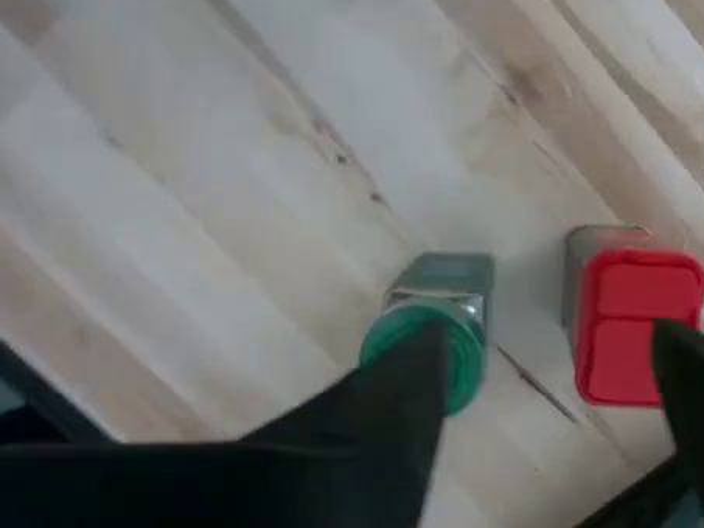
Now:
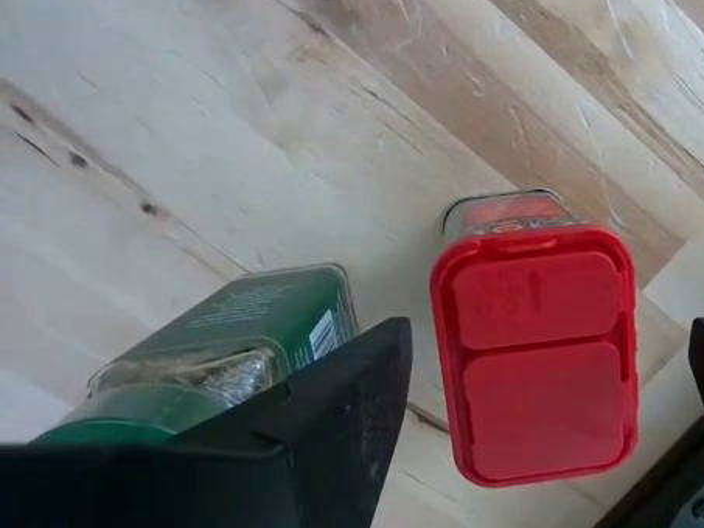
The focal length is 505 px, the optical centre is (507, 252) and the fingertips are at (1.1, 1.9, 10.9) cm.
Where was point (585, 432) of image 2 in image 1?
[655, 379]
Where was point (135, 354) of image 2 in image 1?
[408, 282]
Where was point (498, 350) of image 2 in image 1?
[619, 318]
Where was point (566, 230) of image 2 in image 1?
[672, 254]
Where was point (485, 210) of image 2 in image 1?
[606, 235]
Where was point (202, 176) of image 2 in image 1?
[414, 181]
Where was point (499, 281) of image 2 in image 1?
[629, 277]
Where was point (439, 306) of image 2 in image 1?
[589, 286]
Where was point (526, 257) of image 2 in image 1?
[647, 265]
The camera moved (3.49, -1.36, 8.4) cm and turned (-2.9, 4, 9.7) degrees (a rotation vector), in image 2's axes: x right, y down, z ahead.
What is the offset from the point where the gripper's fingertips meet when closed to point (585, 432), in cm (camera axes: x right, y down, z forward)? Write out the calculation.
Match in image 1: (655, 379)
Lens distortion: small
With the camera's turn undone = (655, 379) rotated by (2.9, -4, -9.7) degrees = (633, 327)
Parallax in y = 327 - 432 = -105 px
Pixels from centre = 327 - 252 = 75 px
Depth = (focal length * move down - pixels from centre * move ahead) / parallax = (505 * (-1.36) - 75 * 8.4) / (-105) = (-686.8 - 630) / (-105) = -1316.8 / (-105) = 12.5 cm
Right of the camera = (x - centre x) * depth / focal length = (585 - 507) * 12.5 / 505 = 1.9 cm
Down from the camera = (y - centre y) * depth / focal length = (432 - 252) * 12.5 / 505 = 4.5 cm
From the fingertips = (right, down, depth) - fingertips = (1.9, 4.5, 12.5) - (1.1, 1.9, 10.9) = (0.8, 2.6, 1.6) cm
Is that point where the fingertips would close? no
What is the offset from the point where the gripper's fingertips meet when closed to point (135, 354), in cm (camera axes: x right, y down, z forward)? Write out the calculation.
Match in image 1: (408, 282)
Lens distortion: small
With the camera's turn undone = (408, 282) rotated by (2.9, -4, -9.7) degrees = (376, 276)
Parallax in x = 376 - 135 = 241 px
Pixels from centre = 376 - 507 = -131 px
Depth = (focal length * move right - pixels from centre * move ahead) / parallax = (505 * 3.49 - (-131) * 8.4) / 241 = (1762.45 - (-1100.4)) / 241 = 2862.85 / 241 = 11.9 cm
Right of the camera = (x - centre x) * depth / focal length = (135 - 507) * 11.9 / 505 = -8.8 cm
Down from the camera = (y - centre y) * depth / focal length = (354 - 252) * 11.9 / 505 = 2.4 cm
From the fingertips = (right, down, depth) - fingertips = (-8.8, 2.4, 11.9) - (1.1, 1.9, 10.9) = (-9.9, 0.5, 1.0) cm
Is that point where the fingertips would close? no
